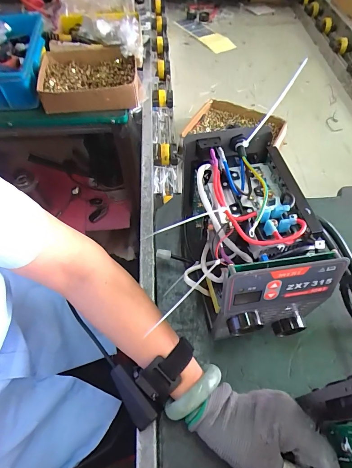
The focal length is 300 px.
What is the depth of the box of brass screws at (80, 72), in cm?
69.4
